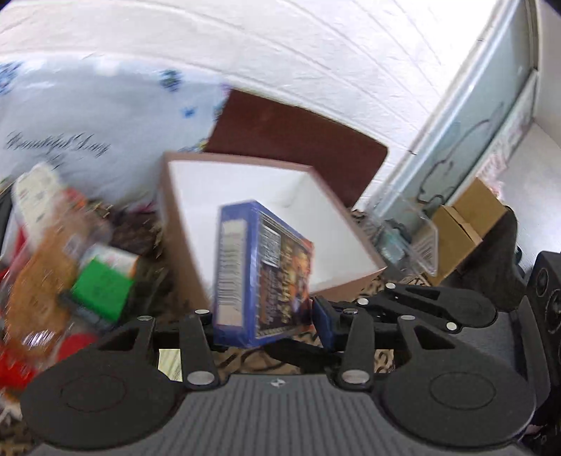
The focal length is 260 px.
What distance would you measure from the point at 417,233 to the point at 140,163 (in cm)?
76.0

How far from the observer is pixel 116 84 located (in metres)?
0.242

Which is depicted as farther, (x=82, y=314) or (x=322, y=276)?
(x=322, y=276)

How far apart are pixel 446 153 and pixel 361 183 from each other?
577mm

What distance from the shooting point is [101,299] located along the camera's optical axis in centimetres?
23.0

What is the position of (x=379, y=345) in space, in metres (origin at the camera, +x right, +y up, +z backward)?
(0.039, -0.045, -0.090)

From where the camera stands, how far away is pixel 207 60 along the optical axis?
0.311 meters

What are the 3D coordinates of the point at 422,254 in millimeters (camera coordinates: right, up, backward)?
(368, -66, -606)

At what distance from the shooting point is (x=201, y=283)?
0.236 m

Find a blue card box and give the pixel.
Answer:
(262, 274)

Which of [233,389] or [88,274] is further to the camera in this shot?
[88,274]

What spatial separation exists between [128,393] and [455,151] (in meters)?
1.294

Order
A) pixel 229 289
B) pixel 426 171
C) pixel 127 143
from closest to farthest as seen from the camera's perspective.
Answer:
1. pixel 229 289
2. pixel 127 143
3. pixel 426 171

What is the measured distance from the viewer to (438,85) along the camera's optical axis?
1.961ft

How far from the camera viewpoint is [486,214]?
4.152 ft

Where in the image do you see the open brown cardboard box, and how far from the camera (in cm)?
(352,281), 33.7 cm

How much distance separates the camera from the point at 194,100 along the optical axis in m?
0.319

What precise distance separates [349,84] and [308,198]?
258 millimetres

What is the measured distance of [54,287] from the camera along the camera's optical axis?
0.194m
